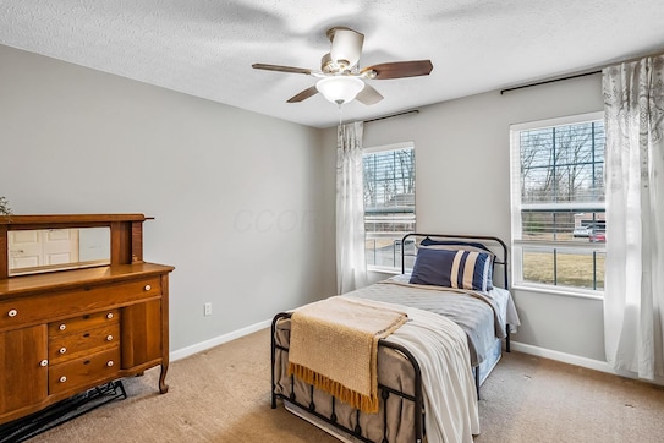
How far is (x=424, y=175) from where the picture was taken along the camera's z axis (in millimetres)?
3873

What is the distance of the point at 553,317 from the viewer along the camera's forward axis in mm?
3191

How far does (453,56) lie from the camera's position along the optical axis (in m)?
2.64

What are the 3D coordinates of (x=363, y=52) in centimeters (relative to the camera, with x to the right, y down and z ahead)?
(23, -127, 250)

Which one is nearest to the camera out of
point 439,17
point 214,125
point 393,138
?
point 439,17

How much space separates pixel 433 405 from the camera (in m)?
1.68

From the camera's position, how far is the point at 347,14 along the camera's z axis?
1991 millimetres

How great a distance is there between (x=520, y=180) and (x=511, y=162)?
8.0 inches

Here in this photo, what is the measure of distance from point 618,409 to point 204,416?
2.84 meters

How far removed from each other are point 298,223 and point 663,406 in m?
3.61

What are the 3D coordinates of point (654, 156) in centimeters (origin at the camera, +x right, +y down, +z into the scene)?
(240, -49, 266)

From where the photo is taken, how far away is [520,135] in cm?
338

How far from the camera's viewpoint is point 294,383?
2.30 m

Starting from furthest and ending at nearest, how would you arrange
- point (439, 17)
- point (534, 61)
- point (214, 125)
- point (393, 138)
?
point (393, 138), point (214, 125), point (534, 61), point (439, 17)

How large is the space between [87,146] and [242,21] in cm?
165

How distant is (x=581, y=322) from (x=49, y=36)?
15.3ft

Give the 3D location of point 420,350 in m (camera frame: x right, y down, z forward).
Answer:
(0.46, 0.68, 1.80)

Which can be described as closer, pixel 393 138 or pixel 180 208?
pixel 180 208

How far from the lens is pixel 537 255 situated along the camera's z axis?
3355 mm

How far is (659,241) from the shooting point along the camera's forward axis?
263 cm

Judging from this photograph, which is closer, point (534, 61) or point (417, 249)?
point (534, 61)

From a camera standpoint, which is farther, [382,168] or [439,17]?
[382,168]

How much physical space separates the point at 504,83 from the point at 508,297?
199 centimetres
